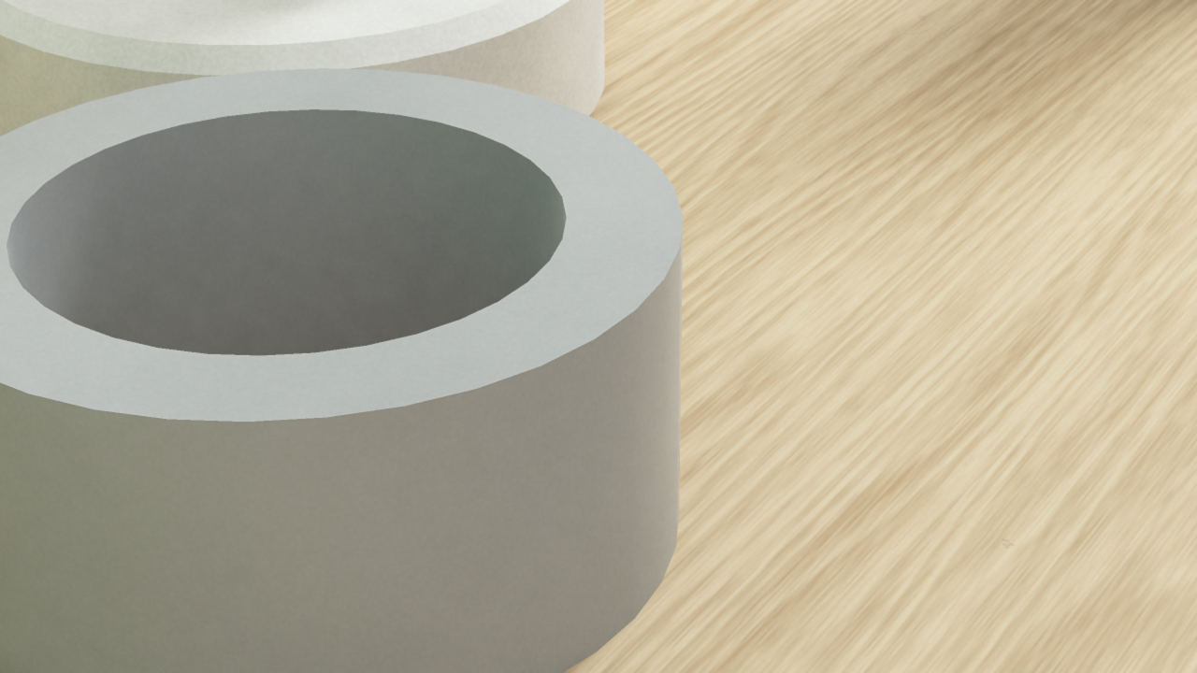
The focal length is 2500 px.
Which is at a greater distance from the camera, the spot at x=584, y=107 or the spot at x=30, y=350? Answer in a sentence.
Of the spot at x=584, y=107 and the spot at x=30, y=350, the one with the larger depth is the spot at x=584, y=107.

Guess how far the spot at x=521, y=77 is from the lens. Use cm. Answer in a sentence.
The depth at the spot at x=521, y=77 is 45.5 centimetres.

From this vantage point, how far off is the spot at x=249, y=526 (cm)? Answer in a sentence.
Measured from the camera, the spot at x=249, y=526 is 30.2 centimetres away.

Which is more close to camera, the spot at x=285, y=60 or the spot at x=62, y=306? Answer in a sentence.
Comparing the spot at x=285, y=60 with the spot at x=62, y=306, the nearer to the camera is the spot at x=62, y=306.

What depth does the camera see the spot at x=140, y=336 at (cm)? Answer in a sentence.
The camera sees the spot at x=140, y=336 at a depth of 38.1 centimetres.

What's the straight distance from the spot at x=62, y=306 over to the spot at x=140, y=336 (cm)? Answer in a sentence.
The distance separating the spot at x=62, y=306 and the spot at x=140, y=336 is roughly 2.0 centimetres.

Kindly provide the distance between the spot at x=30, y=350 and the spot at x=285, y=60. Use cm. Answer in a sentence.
The direct distance between the spot at x=30, y=350 and the spot at x=285, y=60 works out to 13.2 centimetres.

